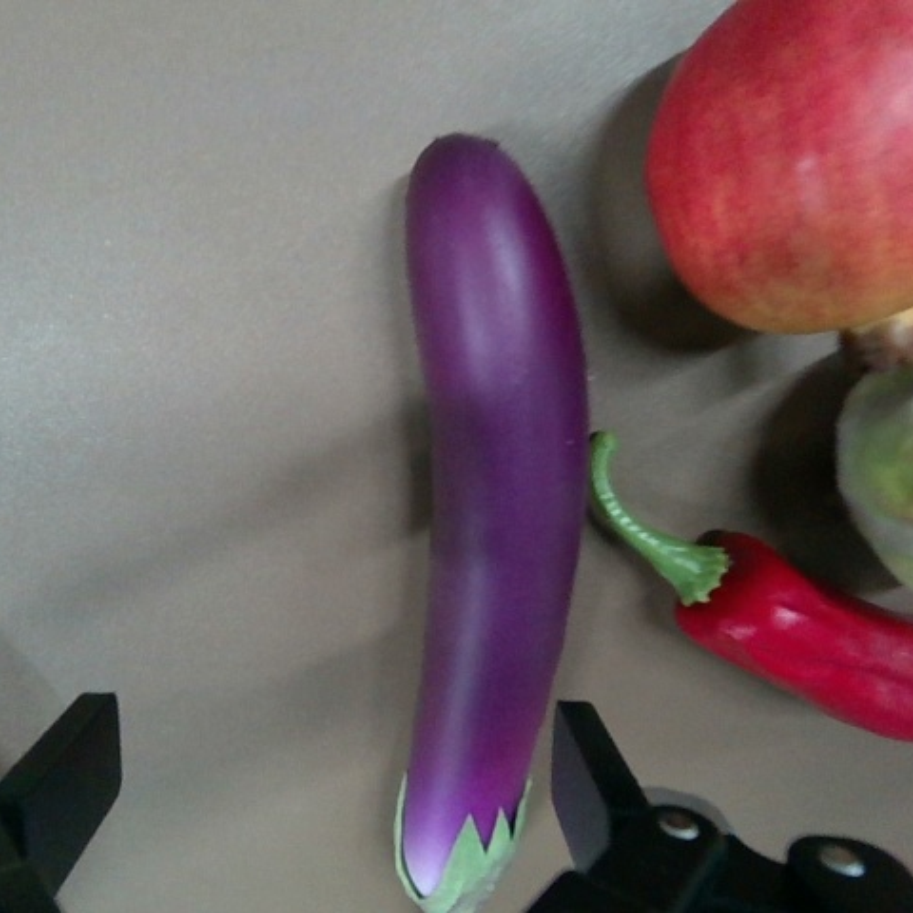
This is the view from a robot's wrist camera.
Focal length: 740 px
> Looking through the gripper camera, what's the vertical distance between the gripper's aim line and the chili? A rough figure will do.
15 millimeters up
> Looking through the gripper camera, what's the vertical distance between the gripper's aim line and the eggplant? A rough figure will do.
48 millimeters up
> how far do I still have to push forward to be even with the chili
A rough figure will do.
approx. 25 millimeters
> How far is it, along the gripper's heading, from the fingertips to the eggplant? A rough figure will do.
approx. 18 millimeters
> gripper to the eggplant: go left or go right?
right
> Is the chili right of the gripper or left of it?
right
